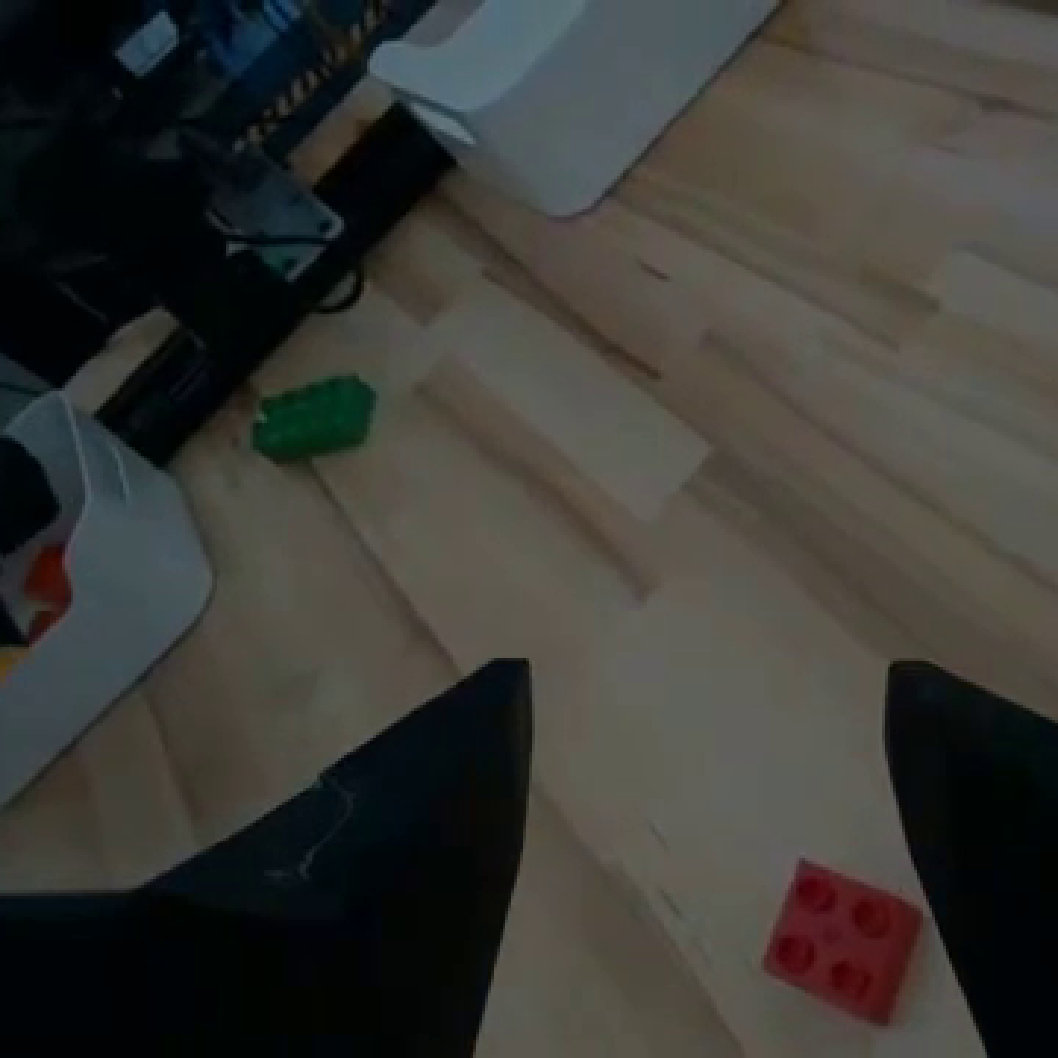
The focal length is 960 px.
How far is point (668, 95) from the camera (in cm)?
48.1
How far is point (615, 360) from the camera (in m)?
0.430
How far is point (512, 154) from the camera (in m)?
0.459
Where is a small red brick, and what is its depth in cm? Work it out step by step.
Pixel: (847, 927)
Edge pixels: (780, 917), (906, 967)
Size in the image = √((906 - 780)² + (967 - 917)²) = 136 px
Physical size ≈ 3.5 cm
Depth = focal length · physical size / size in the image = 960 · 3.5 / 136 = 24.7 cm
